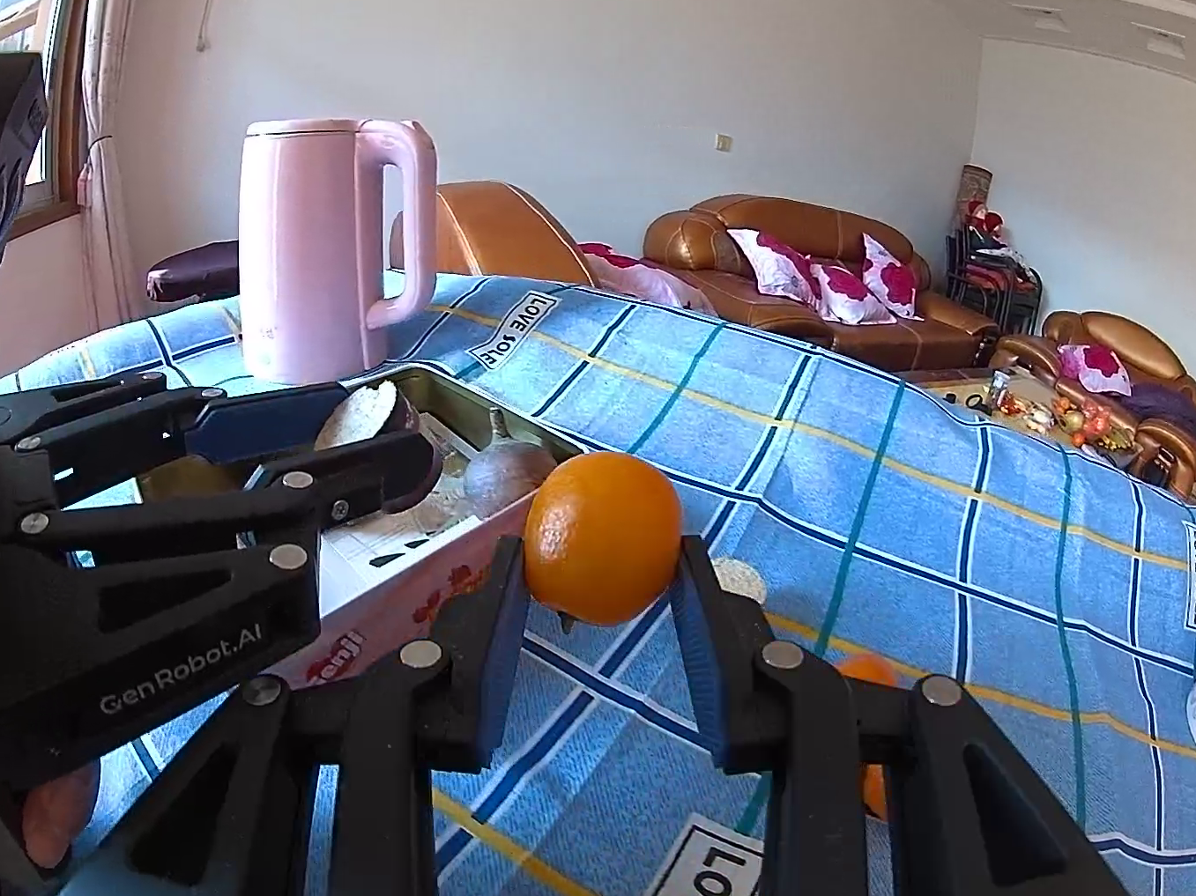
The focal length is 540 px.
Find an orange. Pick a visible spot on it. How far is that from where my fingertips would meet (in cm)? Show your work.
Where the fingertips would meet: at (599, 559), depth ≈ 12.9 cm
Orange: at (603, 540), depth ≈ 10.3 cm
Forward = object depth − fingertip depth = 10.3 − 12.9 = -2.6 cm
Right of the fingertips ≈ 0.0 cm
Down from the fingertips ≈ -1.1 cm
Total distance = √(forward² + right² + down²) = √((-2.6)² + 0.0² + (-1.1)²) = 2.8 cm
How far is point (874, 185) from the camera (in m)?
3.003
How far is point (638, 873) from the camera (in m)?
0.124
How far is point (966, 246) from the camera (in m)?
3.063
